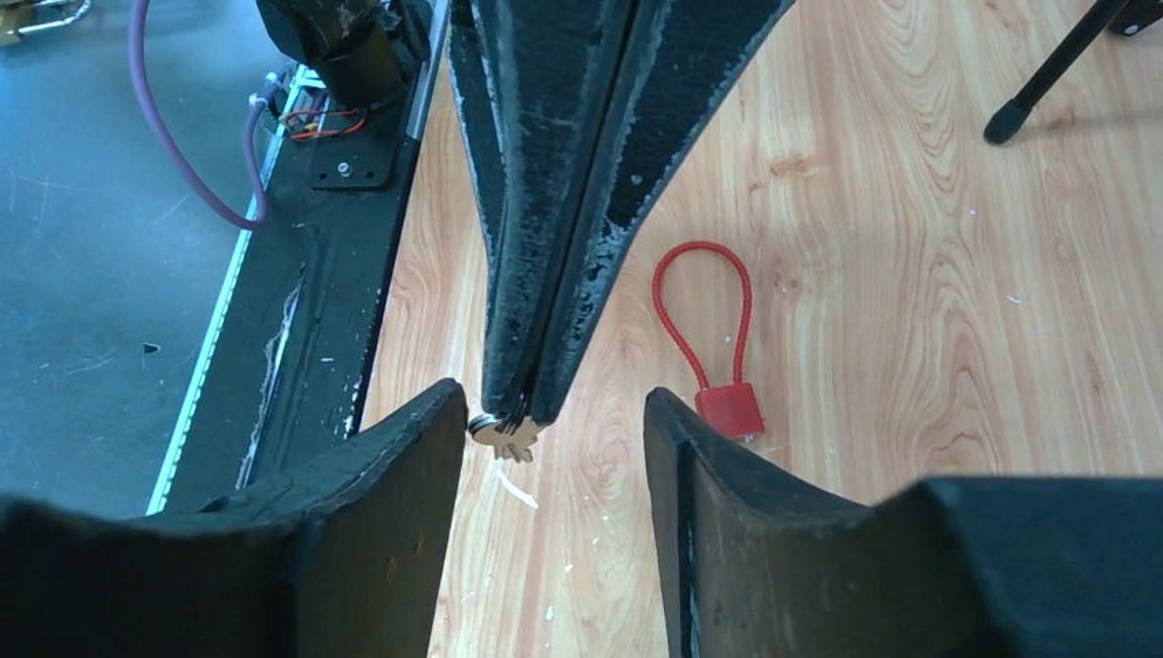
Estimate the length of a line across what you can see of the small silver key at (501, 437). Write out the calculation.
True size ≈ 1.2 cm
Edges: (471, 434), (535, 441)
Size in pixels = √((535 − 471)² + (441 − 434)²) = 64 px
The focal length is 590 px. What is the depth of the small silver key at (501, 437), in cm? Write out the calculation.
Depth = focal length × true size / size in pixels = 590 × 1.2 / 64 = 11.1 cm
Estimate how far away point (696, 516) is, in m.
0.077
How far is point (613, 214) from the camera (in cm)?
8.2
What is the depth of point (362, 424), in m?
0.389
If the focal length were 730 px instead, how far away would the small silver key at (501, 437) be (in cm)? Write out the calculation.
Depth = focal length × true size / size in pixels = 730 × 1.2 / 64 = 13.7 cm
